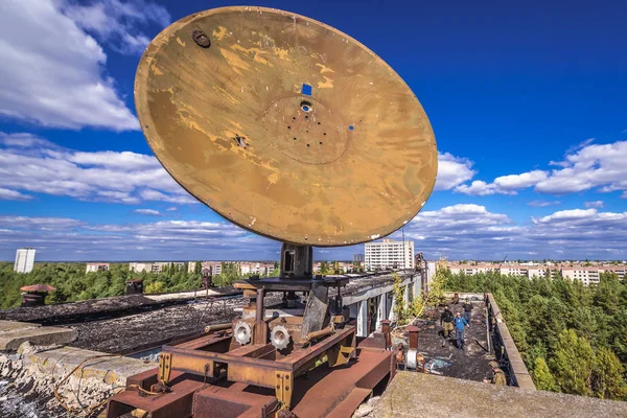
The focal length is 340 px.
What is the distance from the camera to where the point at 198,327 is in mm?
9031

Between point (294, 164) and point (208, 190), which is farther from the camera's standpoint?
point (294, 164)

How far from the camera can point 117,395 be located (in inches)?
121

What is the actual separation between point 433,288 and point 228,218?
25.8 meters

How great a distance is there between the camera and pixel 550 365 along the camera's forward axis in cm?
4459

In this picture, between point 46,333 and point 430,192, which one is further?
point 46,333

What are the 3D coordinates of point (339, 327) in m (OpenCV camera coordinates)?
(0.34, 1.56, 4.44)

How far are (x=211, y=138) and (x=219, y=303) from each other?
36.6ft

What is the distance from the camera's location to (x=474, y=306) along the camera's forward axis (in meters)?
33.2

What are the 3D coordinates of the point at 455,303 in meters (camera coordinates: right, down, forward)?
(13.10, 8.75, 31.27)

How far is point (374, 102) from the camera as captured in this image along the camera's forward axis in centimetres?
570

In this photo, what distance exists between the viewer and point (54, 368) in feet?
15.6

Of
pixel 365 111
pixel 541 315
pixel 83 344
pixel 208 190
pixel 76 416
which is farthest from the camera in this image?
pixel 541 315

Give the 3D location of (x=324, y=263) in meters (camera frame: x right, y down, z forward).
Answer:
(1.76, 8.80, 54.22)

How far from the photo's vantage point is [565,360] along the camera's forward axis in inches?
1538

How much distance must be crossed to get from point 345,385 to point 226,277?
249ft

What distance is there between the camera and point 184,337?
3791 millimetres

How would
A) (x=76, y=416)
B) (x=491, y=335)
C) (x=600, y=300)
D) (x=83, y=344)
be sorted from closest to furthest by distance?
(x=76, y=416) < (x=83, y=344) < (x=491, y=335) < (x=600, y=300)

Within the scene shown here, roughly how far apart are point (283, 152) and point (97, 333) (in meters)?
6.86

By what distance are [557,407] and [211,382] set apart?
3333 mm

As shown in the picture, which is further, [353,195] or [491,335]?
[491,335]

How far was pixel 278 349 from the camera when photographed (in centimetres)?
381

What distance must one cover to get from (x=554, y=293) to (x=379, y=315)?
219 feet
